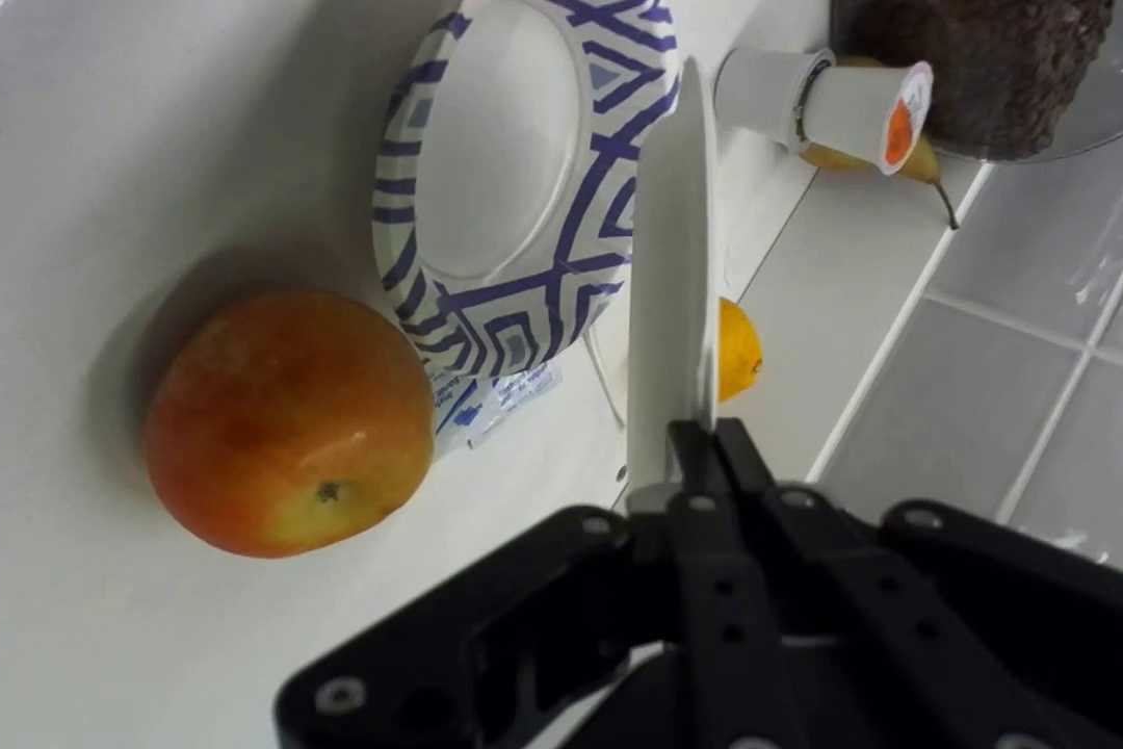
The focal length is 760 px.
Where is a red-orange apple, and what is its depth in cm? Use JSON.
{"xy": [290, 427], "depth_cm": 19.6}
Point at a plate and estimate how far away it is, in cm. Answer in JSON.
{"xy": [607, 208], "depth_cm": 34.0}
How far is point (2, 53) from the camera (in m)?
0.160
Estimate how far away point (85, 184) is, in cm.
18.3
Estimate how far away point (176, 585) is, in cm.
25.4
